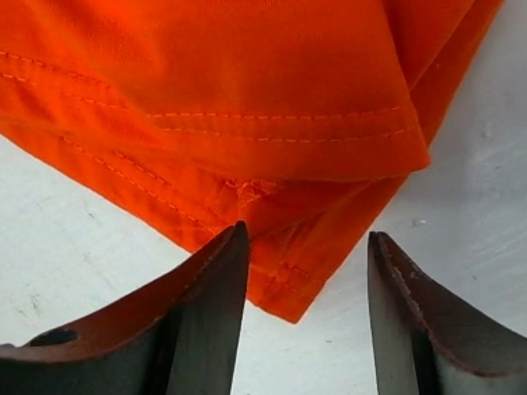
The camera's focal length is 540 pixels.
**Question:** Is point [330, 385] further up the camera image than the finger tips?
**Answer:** no

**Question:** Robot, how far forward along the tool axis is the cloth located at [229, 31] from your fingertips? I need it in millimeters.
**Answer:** 22 millimeters

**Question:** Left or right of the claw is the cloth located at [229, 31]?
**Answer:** left

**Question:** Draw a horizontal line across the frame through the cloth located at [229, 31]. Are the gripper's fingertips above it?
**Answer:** no

